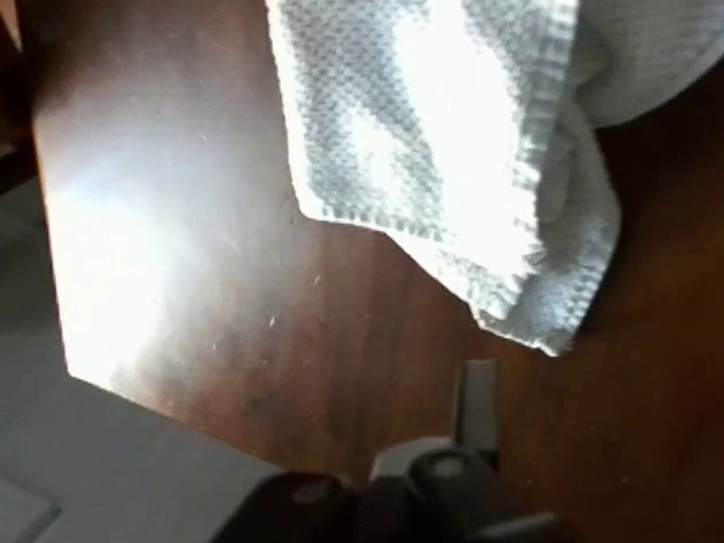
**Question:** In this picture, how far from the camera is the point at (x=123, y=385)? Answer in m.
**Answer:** Its depth is about 0.618 m.

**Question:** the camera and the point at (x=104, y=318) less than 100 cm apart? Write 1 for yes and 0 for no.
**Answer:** 1

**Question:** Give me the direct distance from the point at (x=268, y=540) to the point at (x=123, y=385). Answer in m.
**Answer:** Around 0.535 m.

